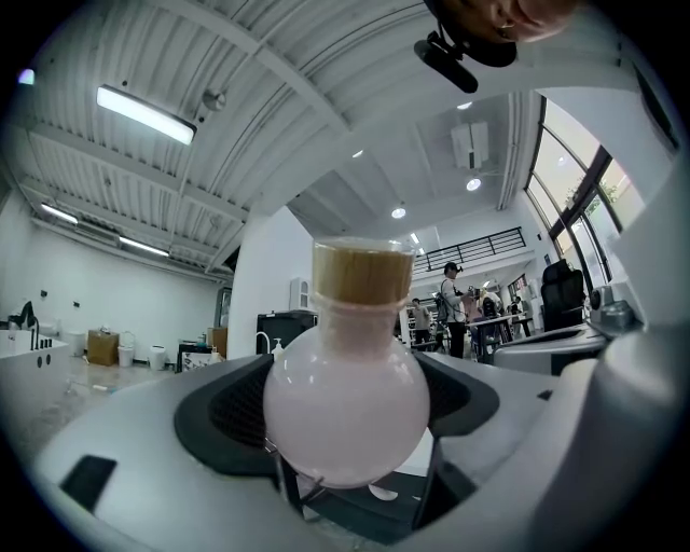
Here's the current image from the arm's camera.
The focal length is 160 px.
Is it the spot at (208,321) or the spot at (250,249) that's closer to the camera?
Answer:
The spot at (250,249).
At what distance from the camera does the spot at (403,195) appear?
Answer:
Roughly 6.14 m.
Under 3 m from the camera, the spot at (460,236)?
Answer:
No.
